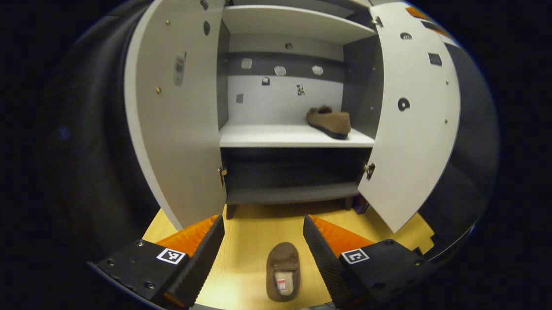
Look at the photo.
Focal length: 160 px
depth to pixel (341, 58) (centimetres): 49
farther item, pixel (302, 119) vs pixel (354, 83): pixel (302, 119)
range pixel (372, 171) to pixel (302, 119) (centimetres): 37
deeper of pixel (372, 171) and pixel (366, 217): pixel (366, 217)
